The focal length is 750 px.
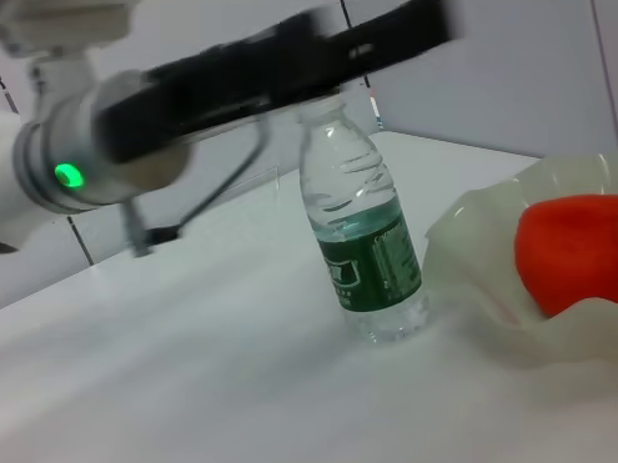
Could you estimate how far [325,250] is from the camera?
496 mm

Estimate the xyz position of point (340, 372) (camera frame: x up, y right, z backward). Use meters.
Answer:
(-0.093, 0.020, -0.498)

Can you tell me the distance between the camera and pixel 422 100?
2.845 ft

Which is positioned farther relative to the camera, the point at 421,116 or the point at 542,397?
the point at 421,116

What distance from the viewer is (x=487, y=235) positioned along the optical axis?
52.9 cm

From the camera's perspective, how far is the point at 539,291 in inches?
18.09

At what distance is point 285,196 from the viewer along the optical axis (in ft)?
2.865

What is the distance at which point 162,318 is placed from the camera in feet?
2.205

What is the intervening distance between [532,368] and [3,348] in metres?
0.516

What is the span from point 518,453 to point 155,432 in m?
0.242

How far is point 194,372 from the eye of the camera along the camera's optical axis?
0.563 meters

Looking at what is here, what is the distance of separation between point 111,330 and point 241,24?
40.1 cm

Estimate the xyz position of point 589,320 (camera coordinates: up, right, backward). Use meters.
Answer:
(-0.045, 0.143, -0.393)

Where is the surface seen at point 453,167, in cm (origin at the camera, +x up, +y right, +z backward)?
(6.5, 14.7, -77.3)

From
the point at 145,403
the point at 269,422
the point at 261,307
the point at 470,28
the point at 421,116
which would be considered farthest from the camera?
the point at 421,116

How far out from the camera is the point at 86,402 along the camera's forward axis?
0.576 metres

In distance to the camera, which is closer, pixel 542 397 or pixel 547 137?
pixel 542 397

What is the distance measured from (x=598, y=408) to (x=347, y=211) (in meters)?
0.178

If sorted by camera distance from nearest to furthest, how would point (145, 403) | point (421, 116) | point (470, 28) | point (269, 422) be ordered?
point (269, 422) < point (145, 403) < point (470, 28) < point (421, 116)

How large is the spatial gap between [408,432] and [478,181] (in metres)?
0.353

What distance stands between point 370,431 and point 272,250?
1.052 feet

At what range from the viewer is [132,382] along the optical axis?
582 millimetres
